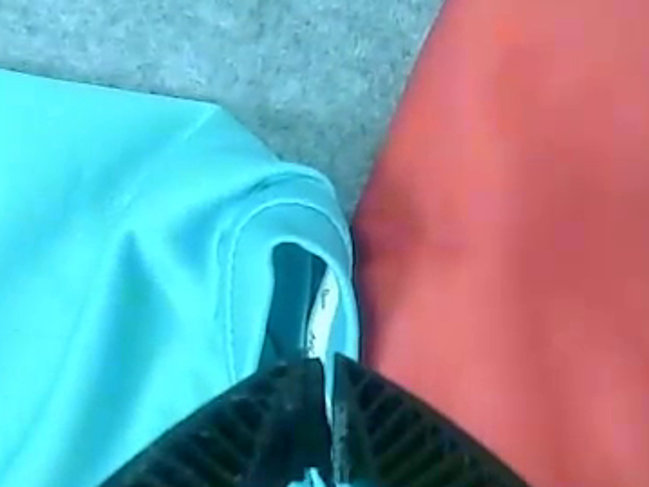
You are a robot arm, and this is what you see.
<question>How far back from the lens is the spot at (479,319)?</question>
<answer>I'd estimate 18.7 cm.</answer>
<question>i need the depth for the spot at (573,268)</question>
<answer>I'd estimate 18.7 cm.</answer>
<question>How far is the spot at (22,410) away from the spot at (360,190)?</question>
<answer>That's roughly 10.7 cm.</answer>
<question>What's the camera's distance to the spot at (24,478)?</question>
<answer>Maybe 21.6 cm.</answer>
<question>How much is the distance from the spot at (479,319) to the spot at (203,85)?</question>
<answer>Roughly 9.2 cm.</answer>
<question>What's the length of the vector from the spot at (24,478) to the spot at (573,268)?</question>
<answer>They're about 14.8 cm apart.</answer>
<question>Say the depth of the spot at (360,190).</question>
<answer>It's about 21.8 cm away.</answer>
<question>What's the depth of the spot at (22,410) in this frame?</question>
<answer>Roughly 22.2 cm from the viewpoint.</answer>
